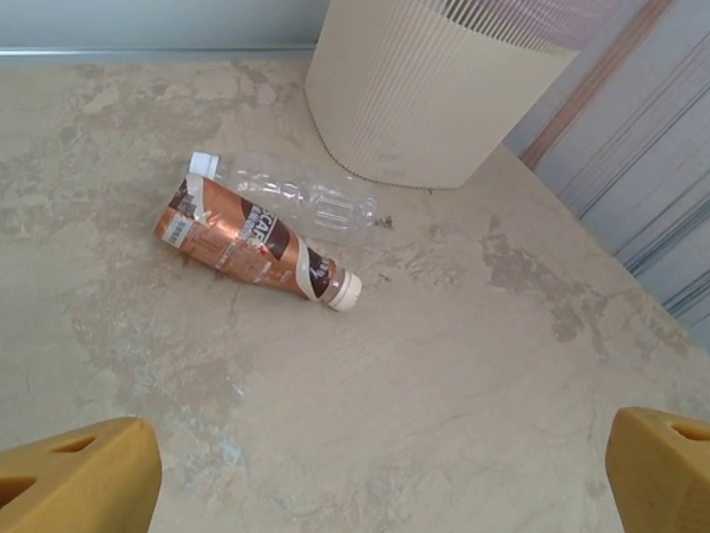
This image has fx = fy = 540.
Operator: Distance, the bin near (435, 62) to the brown-labelled bottle near (248, 240)?
Robot: 234 millimeters
Operator: Can you tell how far the bin near (435, 62) is from the camera?
Robot: 473 millimeters
Operator: Straight-line distance, point (195, 396) to point (168, 317)?
Robot: 63 millimeters
Operator: Work out how far the brown-labelled bottle near (248, 240) is from the camera's viewpoint.
Robot: 400 millimeters
